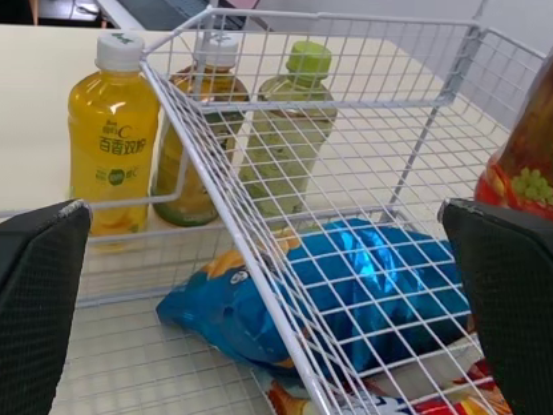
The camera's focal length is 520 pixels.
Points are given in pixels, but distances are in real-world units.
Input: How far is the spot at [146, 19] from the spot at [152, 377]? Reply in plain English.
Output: Roughly 88.0 cm in a straight line.
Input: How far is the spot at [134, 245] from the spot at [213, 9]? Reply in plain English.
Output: Roughly 19.6 cm in a straight line.
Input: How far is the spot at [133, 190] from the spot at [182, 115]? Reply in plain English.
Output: Roughly 13.1 cm in a straight line.
